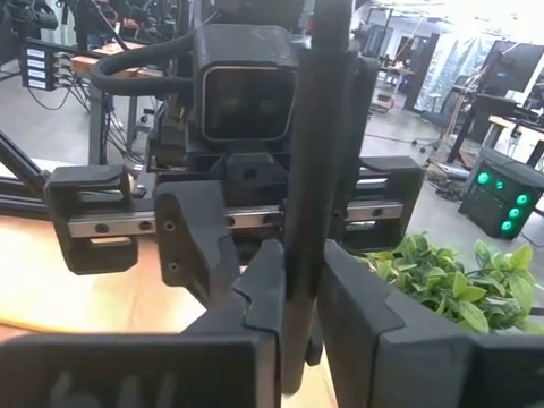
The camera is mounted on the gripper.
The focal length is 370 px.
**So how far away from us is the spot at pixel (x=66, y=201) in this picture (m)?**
0.17 m

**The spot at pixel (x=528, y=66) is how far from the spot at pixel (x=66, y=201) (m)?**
4.34 m

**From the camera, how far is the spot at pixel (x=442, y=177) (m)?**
3.87 m

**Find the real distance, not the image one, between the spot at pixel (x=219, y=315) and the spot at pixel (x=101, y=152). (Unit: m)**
1.90 m

